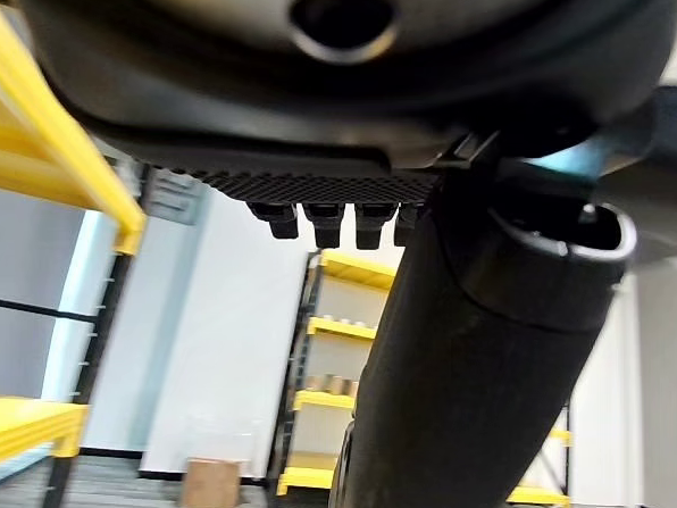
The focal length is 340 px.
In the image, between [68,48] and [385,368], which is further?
[385,368]

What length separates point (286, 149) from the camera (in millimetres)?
63

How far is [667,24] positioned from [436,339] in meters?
0.062

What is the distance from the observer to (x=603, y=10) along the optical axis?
0.143ft

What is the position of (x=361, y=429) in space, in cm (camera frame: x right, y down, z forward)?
(0.6, 4.7, 9.0)

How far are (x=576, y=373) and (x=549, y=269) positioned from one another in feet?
0.092

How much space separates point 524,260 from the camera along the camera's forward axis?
0.199 feet

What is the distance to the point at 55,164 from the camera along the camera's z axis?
0.508 m

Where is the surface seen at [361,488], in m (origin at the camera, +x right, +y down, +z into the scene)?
(0.006, 0.062, 0.090)

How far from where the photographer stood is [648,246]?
11.0cm

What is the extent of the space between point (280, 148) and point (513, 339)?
58 millimetres

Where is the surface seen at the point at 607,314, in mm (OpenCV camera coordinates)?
(56, 13, 68)

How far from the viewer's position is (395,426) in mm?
80

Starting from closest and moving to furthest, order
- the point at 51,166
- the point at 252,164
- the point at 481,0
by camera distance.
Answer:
the point at 481,0 → the point at 252,164 → the point at 51,166

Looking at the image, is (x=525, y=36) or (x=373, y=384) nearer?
(x=525, y=36)

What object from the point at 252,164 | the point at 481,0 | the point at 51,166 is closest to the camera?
the point at 481,0

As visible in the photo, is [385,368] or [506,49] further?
[385,368]

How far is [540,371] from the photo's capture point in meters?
0.067

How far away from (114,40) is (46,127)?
0.508 m

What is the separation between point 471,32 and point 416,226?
0.040 metres

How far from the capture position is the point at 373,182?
3.15 inches

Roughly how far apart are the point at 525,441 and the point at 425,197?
0.200 ft

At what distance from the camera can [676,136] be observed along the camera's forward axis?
0.279 feet
